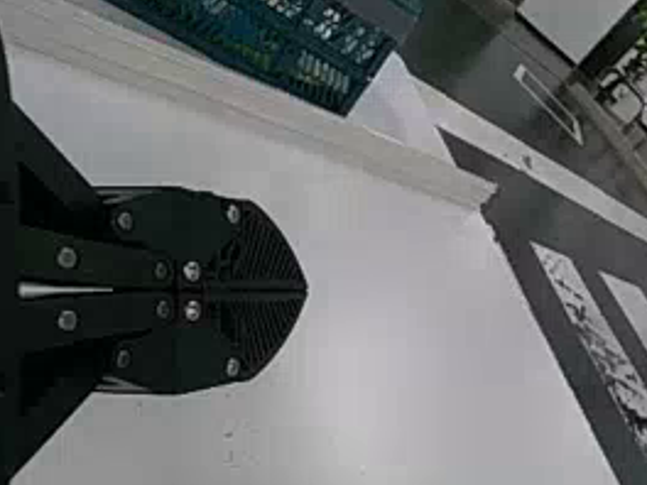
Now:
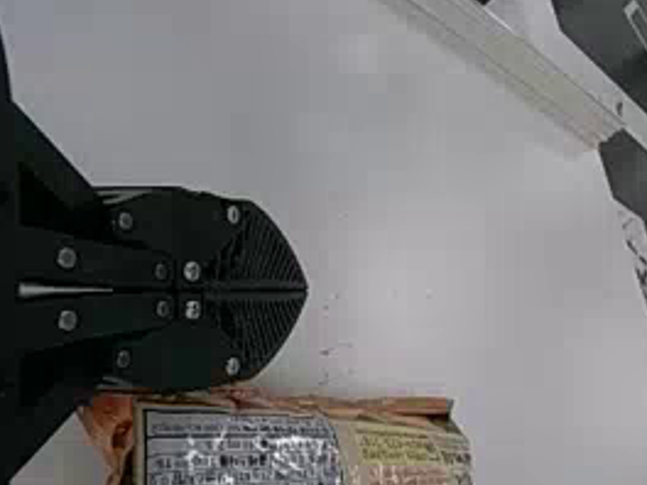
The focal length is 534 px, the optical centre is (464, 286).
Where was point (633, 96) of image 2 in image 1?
[539, 149]
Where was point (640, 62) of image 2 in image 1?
[540, 117]
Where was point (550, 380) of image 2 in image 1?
[454, 421]
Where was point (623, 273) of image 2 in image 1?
[519, 314]
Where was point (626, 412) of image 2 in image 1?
[534, 436]
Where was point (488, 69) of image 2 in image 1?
[364, 166]
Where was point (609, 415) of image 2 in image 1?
[517, 441]
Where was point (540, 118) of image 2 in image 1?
[420, 197]
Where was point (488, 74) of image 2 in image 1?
[365, 170]
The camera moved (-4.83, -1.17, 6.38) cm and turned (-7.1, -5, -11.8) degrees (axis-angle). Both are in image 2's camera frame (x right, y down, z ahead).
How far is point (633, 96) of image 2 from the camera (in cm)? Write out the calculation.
Match in image 1: (539, 149)
Lens distortion: small
Without the rotation = (539, 149) rotated by (7.1, 5, 11.8) degrees = (626, 97)
Parallax in x = 626 - 633 = -7 px, too small to triangulate
Estimated depth ≈ 416.6 cm
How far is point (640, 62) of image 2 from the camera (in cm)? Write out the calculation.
Match in image 1: (540, 117)
Lens distortion: small
Without the rotation = (540, 117) rotated by (7.1, 5, 11.8) degrees = (635, 63)
Parallax in x = 635 - 640 = -5 px, too small to triangulate
Estimated depth ≈ 496.7 cm
